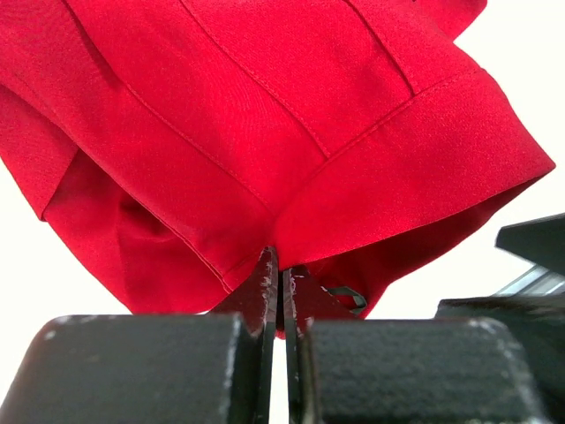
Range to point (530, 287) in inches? around 13.7 inches
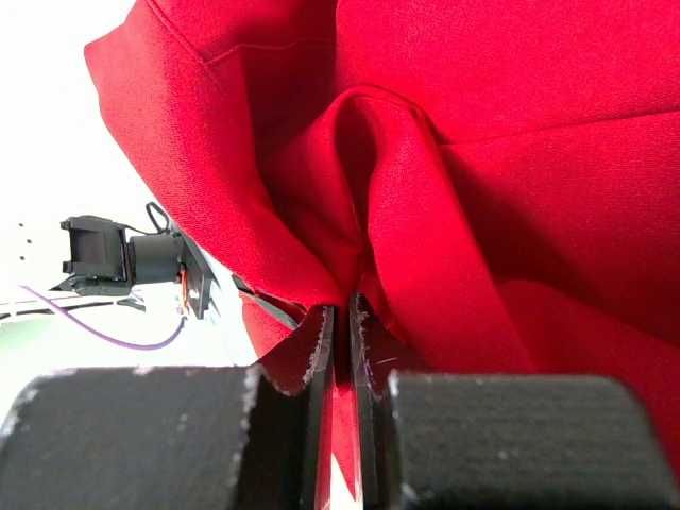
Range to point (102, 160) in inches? around 29.5 inches
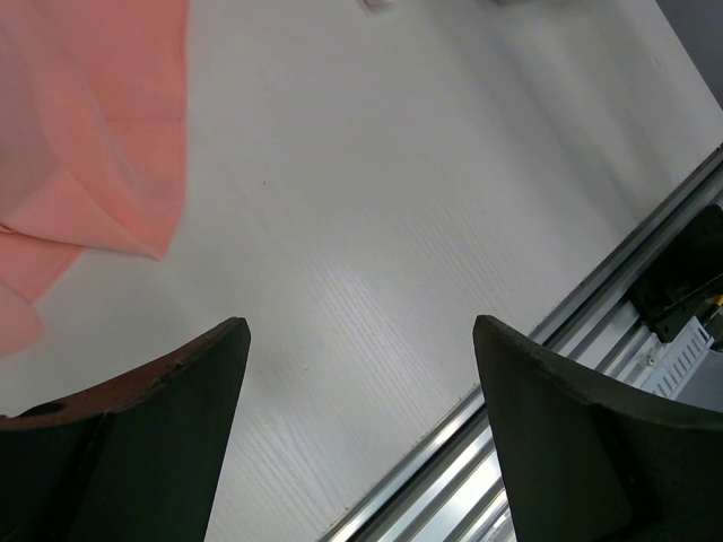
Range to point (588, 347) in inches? around 16.7 inches
